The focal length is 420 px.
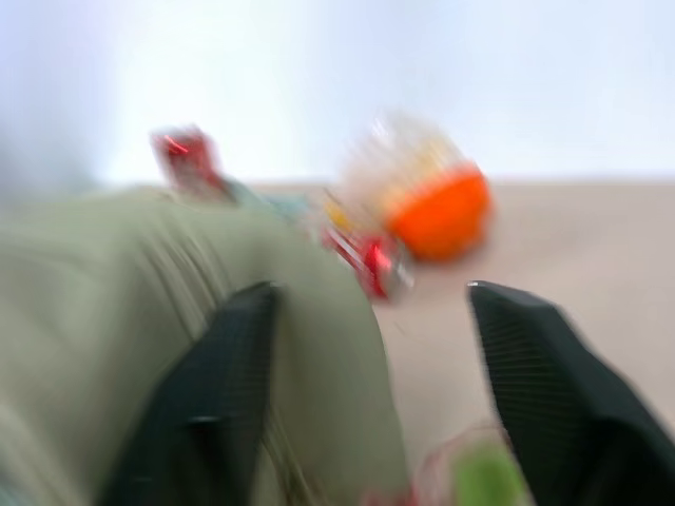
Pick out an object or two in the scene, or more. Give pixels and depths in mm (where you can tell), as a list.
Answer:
- green plush keychain [488,474]
- pouch [158,307]: 93 mm

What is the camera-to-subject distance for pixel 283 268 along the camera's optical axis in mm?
110

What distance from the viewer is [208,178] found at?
0.481 metres

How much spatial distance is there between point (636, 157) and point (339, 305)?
529mm

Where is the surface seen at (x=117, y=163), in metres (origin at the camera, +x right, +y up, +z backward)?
(-0.452, 0.187, -0.869)

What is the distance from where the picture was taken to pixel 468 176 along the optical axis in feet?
1.200

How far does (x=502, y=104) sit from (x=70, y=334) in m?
0.543

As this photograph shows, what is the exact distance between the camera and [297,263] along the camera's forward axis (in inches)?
4.47

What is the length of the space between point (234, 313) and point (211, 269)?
26 mm

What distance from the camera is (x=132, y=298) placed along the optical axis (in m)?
0.089

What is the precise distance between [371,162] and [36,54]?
87.0cm

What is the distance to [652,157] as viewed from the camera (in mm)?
481

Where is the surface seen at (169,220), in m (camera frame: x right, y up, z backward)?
(-0.042, 0.008, -0.106)

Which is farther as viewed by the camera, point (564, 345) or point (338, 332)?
point (338, 332)

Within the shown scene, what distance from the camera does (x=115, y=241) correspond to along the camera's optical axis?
0.310 feet

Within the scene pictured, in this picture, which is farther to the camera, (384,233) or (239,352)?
(384,233)

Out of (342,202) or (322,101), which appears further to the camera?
(322,101)

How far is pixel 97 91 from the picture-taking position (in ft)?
2.664
